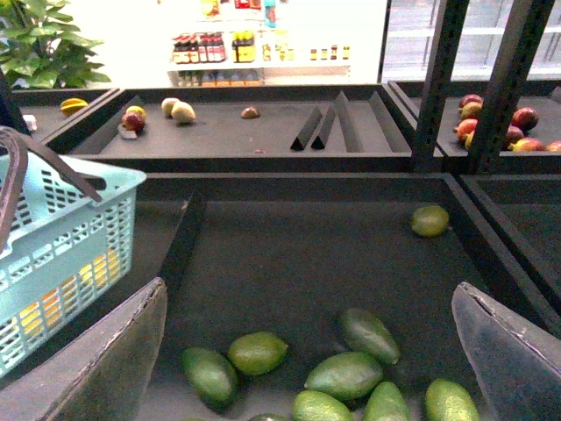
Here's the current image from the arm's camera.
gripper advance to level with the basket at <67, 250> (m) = 0.285
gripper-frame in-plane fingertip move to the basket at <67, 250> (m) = left: 0.283, then down: 0.192
